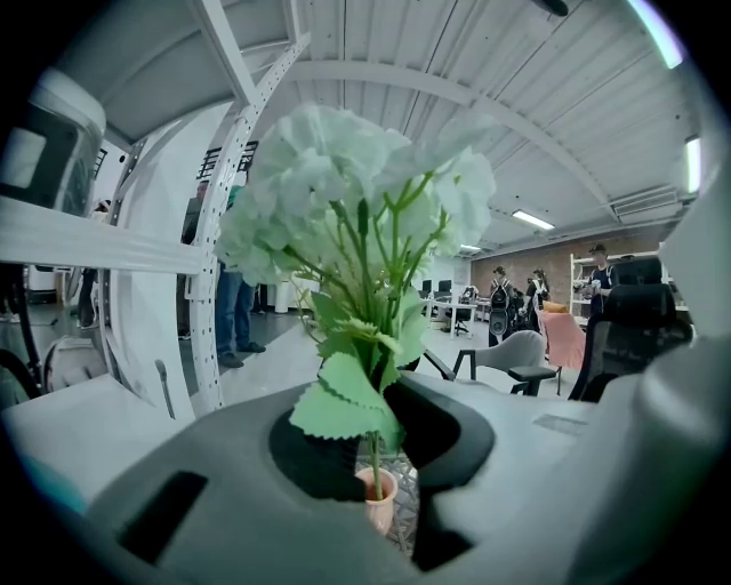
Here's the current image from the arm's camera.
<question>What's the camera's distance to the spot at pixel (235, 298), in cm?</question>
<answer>116.3 centimetres</answer>
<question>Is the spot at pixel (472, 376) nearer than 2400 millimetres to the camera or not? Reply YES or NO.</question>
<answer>YES</answer>
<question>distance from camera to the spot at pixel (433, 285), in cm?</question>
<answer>438.9 centimetres</answer>
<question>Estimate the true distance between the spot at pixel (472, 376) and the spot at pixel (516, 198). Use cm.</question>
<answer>354.8 centimetres</answer>
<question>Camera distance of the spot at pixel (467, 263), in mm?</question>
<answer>4751 millimetres</answer>
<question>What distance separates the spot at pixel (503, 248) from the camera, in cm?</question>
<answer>458.7 centimetres</answer>
